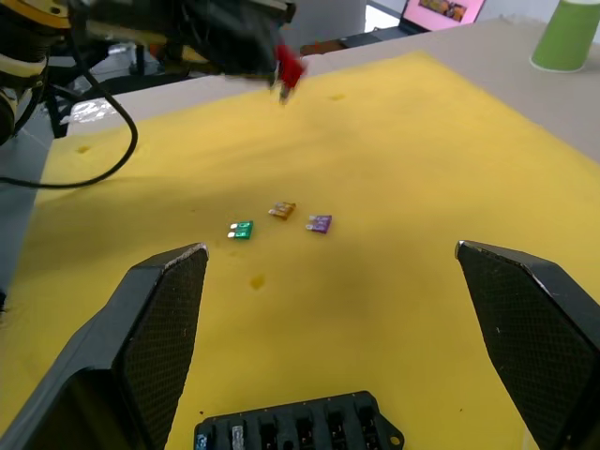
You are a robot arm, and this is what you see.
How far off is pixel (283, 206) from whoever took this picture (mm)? about 317 mm
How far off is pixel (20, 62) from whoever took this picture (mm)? about 261 mm
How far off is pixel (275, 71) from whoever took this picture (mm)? about 150 mm
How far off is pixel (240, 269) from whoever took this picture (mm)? about 277 mm
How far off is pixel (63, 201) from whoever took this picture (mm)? about 352 mm
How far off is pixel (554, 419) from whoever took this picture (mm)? about 66 mm
